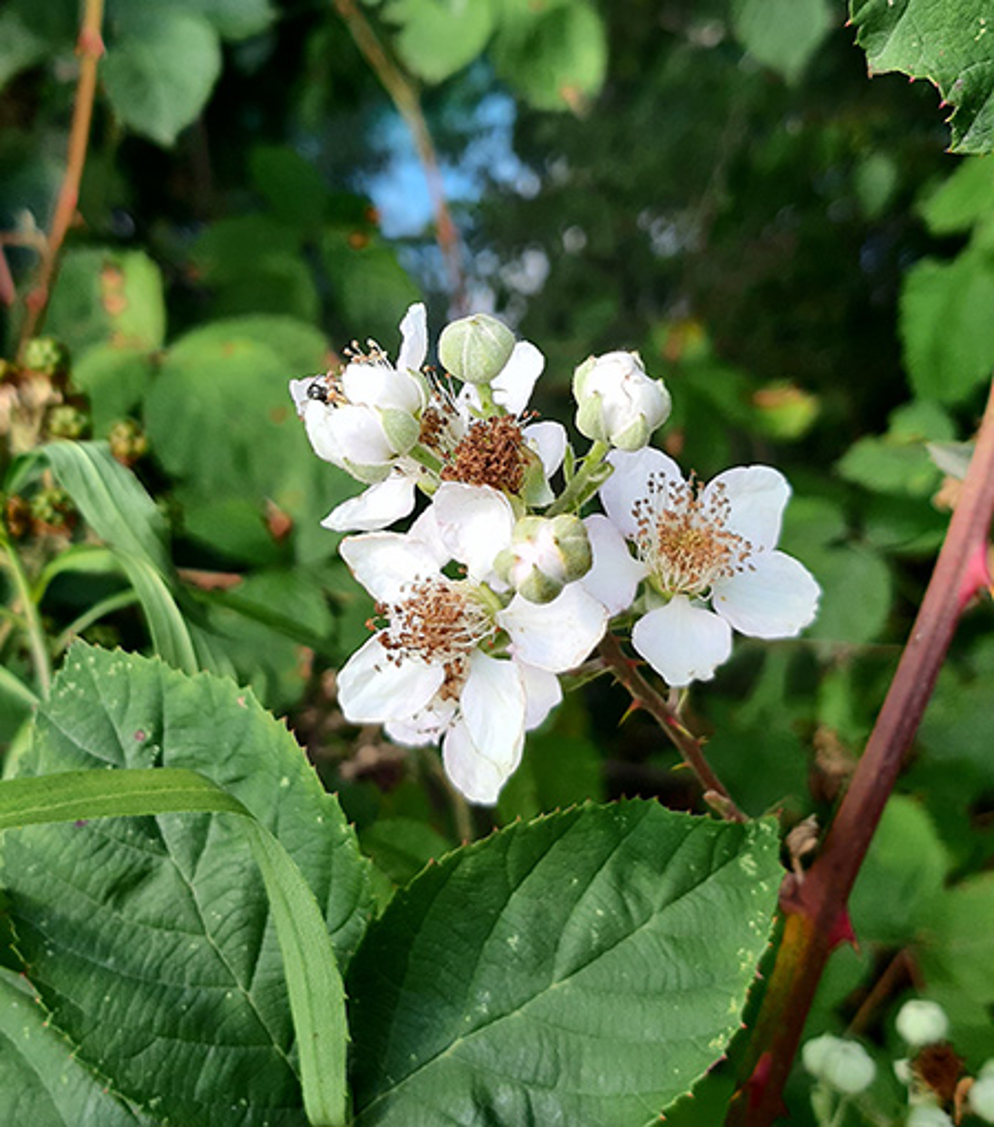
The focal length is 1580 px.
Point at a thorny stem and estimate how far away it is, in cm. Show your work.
Location: (670, 728)
Edge pixels: (604, 637), (741, 820)
Size in pixels = √((741 − 604)² + (820 − 637)²) = 229 px
Actual size ≈ 2.6 cm
Distance = focal length × actual size ÷ size in pixels = 1580 × 2.6 ÷ 229 = 17.9 cm
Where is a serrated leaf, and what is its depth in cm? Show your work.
Location: (160, 69)
Edge pixels: (149, 138), (173, 7)
Size in pixels = √((173 − 149)² + (138 − 7)²) = 133 px
Actual size ≈ 2.7 cm
Distance = focal length × actual size ÷ size in pixels = 1580 × 2.7 ÷ 133 = 32.1 cm
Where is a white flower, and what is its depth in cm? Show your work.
Location: (460, 641)
Edge pixels: (440, 487), (491, 803)
Size in pixels = √((491 − 440)² + (803 − 487)²) = 320 px
Actual size ≈ 3.6 cm
Distance = focal length × actual size ÷ size in pixels = 1580 × 3.6 ÷ 320 = 17.8 cm
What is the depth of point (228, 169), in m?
0.445
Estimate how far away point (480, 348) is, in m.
0.170
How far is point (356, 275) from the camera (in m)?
0.350
